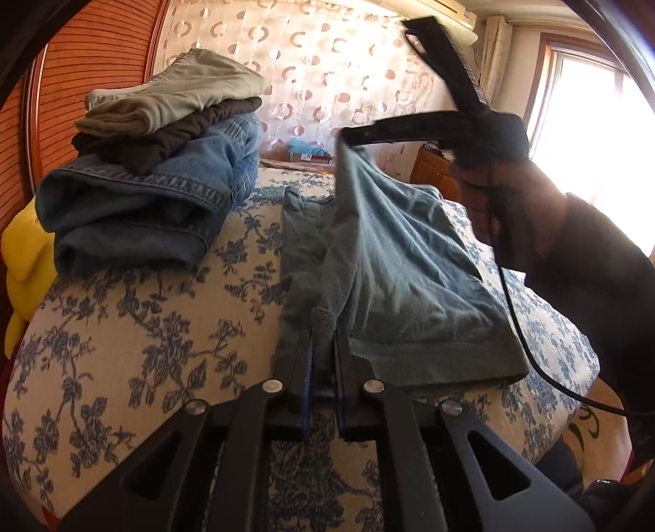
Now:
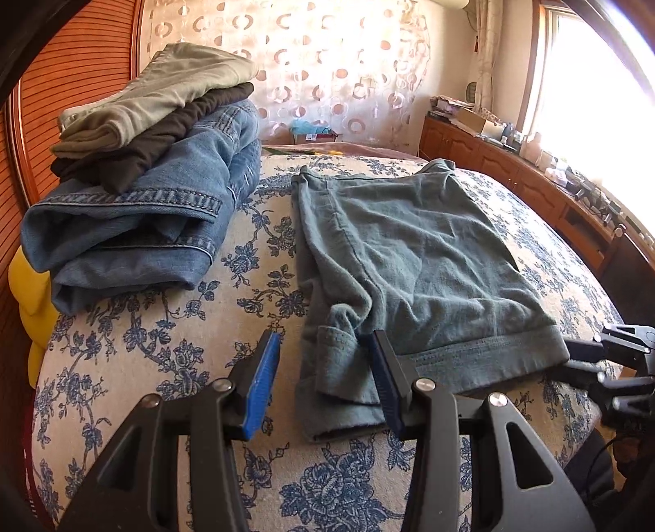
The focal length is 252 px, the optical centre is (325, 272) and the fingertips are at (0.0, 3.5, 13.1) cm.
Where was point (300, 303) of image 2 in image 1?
[280, 294]
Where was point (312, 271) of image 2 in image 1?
[295, 268]
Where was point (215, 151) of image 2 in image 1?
[224, 154]
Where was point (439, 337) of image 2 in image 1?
[405, 333]
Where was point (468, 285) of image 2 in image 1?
[436, 294]
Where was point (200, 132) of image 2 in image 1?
[213, 135]
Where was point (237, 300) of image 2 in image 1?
[224, 285]
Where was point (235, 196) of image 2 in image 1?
[233, 198]
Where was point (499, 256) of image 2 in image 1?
[471, 275]
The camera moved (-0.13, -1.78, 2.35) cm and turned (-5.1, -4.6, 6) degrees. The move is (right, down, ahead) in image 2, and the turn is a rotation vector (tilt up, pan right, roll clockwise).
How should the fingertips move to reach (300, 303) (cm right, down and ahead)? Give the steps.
Same point in image 1: (280, 294)
Lens distortion: small
Corrected for the turn = (280, 294) rotated by (5.1, 4.6, -6) degrees = (302, 275)
Disparity in y = 275 - 303 = -28 px
Pixels from centre = 275 - 272 = 3 px
Depth = (focal length · move down - pixels from centre · move ahead) / disparity = (252 · (-1.78) - 3 · 2.35) / (-28) = (-448.56 - 7.05) / (-28) = -455.61 / (-28) = 16.3 cm
Right of the camera = (x - centre x) · depth / focal length = (300 - 325) · 16.3 / 252 = -1.6 cm
Down from the camera = (y - centre y) · depth / focal length = (303 - 272) · 16.3 / 252 = 2.0 cm
From the fingertips = (right, down, depth) - fingertips = (-1.6, 2.0, 16.3) - (0.0, 3.5, 13.1) = (-1.6, -1.5, 3.2) cm
Between the fingers? no
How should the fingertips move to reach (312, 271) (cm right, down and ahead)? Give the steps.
Same point in image 1: (295, 268)
Lens distortion: small
Corrected for the turn = (295, 268) rotated by (5.1, 4.6, -6) degrees = (314, 248)
Disparity in y = 248 - 271 = -23 px
Pixels from centre = 248 - 272 = -24 px
Depth = (focal length · move down - pixels from centre · move ahead) / disparity = (252 · (-1.78) - (-24) · 2.35) / (-23) = (-448.56 - (-56.4)) / (-23) = -392.16 / (-23) = 17.1 cm
Right of the camera = (x - centre x) · depth / focal length = (312 - 325) · 17.1 / 252 = -0.9 cm
Down from the camera = (y - centre y) · depth / focal length = (271 - 272) · 17.1 / 252 = -0.1 cm
From the fingertips = (right, down, depth) - fingertips = (-0.9, -0.1, 17.1) - (0.0, 3.5, 13.1) = (-0.9, -3.6, 4.0) cm
Between the fingers? no
